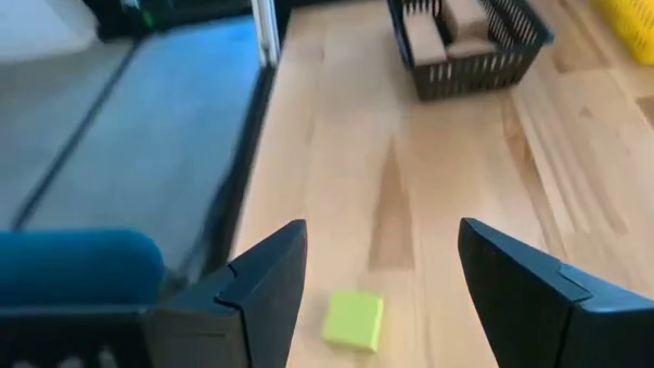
Suppose you drive the end effector forward by 3 cm. Would you still come up short of the light green block at (355, 309)?
A. No
B. Yes
Answer:
B
How far must I push the gripper forward so the fingertips line up with the tan block at (427, 48)?
A. 6.7 cm
B. 51.7 cm
C. 13.2 cm
D. 26.1 cm
Answer:
D
How far ahead of your fingertips is the black tray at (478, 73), counting only the way the gripper faces?
A. 19.9 cm
B. 13.2 cm
Answer:
A
